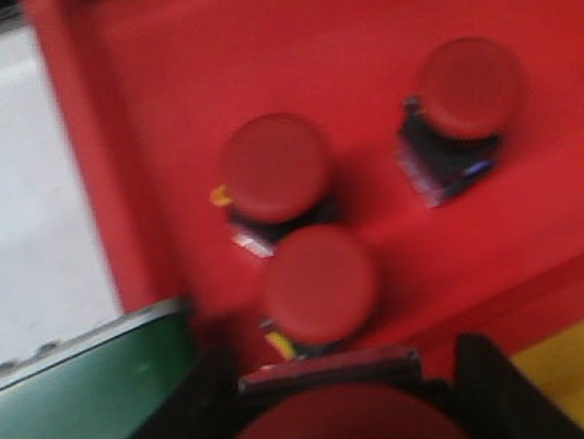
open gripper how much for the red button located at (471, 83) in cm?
3.7 centimetres
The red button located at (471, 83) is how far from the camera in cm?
25.2 centimetres
